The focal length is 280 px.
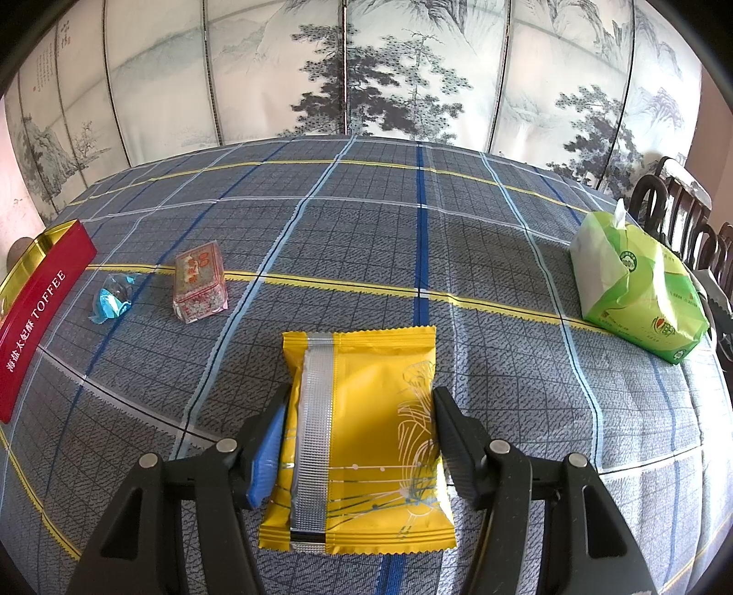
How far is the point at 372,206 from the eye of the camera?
9.18 inches

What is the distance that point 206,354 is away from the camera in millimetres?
137

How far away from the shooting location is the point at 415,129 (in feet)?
2.421

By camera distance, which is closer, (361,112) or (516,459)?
(516,459)

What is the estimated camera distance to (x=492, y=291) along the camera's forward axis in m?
0.170

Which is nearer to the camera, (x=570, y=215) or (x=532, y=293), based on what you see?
(x=532, y=293)

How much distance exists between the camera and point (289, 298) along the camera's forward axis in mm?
163

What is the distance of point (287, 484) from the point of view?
80 millimetres

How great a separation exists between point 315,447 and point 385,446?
0.97 inches

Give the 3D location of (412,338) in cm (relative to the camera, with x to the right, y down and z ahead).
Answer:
(2.3, 1.0, 12.7)

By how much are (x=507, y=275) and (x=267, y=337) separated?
6.43 inches

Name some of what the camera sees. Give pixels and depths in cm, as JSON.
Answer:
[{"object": "cloth", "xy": [367, 228], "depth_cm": 21.0}]

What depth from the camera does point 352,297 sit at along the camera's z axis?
0.163m

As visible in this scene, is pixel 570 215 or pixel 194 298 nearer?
pixel 194 298

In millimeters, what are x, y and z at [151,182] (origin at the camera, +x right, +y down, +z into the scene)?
(-346, -223, 331)

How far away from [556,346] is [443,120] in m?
0.864

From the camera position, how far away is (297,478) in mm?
82
